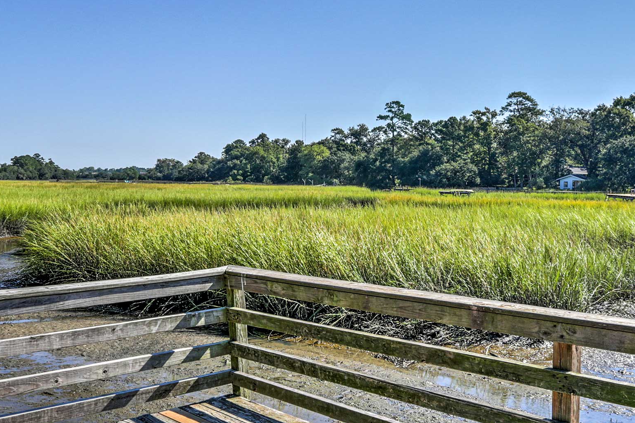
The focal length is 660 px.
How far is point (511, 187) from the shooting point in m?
72.4

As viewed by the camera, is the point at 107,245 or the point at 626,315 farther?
the point at 107,245

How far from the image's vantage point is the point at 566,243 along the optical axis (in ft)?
38.1

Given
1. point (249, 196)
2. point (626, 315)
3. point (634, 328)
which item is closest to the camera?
point (634, 328)

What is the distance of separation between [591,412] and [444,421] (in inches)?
58.3

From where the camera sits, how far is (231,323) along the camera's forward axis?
4.47 metres

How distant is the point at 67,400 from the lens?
6151 mm

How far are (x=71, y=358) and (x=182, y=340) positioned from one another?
7.10ft

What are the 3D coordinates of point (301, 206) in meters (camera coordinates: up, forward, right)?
(0.11, 20.45, -0.53)

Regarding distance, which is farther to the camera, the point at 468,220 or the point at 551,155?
the point at 551,155

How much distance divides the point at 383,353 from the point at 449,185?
66.2 metres

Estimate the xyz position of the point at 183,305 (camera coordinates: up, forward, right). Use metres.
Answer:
(-1.54, 10.66, -2.19)

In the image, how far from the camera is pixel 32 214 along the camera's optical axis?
2142 cm

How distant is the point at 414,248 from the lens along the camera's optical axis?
412 inches

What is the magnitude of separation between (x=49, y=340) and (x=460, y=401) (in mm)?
2300

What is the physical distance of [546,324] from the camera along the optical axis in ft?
9.37

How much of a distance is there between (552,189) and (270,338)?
6323cm

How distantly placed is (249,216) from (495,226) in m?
5.17

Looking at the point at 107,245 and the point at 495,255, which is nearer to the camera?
the point at 495,255

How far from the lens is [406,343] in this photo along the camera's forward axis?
11.1ft

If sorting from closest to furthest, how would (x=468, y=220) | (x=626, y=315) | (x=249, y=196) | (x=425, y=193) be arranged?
(x=626, y=315) < (x=468, y=220) < (x=249, y=196) < (x=425, y=193)

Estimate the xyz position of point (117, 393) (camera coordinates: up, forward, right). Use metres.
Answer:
(-1.16, 4.16, -1.28)

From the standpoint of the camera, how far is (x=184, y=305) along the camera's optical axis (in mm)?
10676
